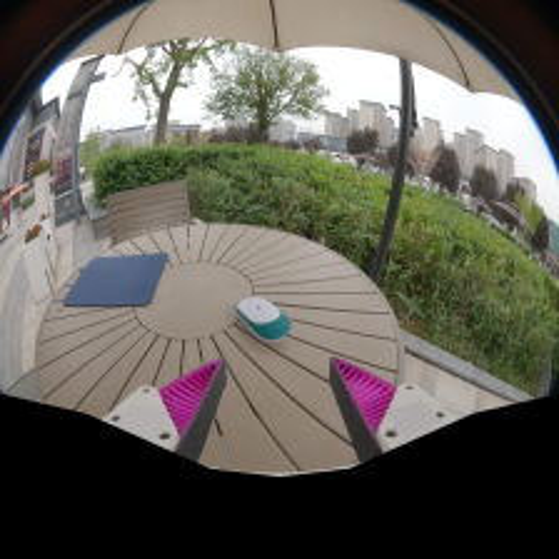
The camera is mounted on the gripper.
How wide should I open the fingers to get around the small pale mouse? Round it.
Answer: Somewhere near 5 cm.
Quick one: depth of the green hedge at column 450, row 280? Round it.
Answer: Its depth is about 127 cm.
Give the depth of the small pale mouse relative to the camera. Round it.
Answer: That's 32 cm.
